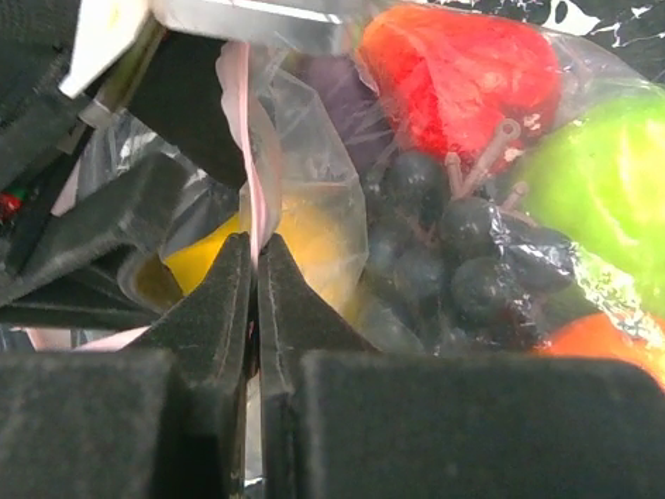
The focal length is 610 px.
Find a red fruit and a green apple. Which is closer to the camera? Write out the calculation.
Red fruit: pixel (461, 69), depth ≈ 19.1 cm
Green apple: pixel (637, 189), depth ≈ 16.0 cm
Comparison: 16.0 < 19.1
Answer: green apple
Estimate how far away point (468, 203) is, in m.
0.173
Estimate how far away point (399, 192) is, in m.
0.184
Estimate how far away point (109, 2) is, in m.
0.112
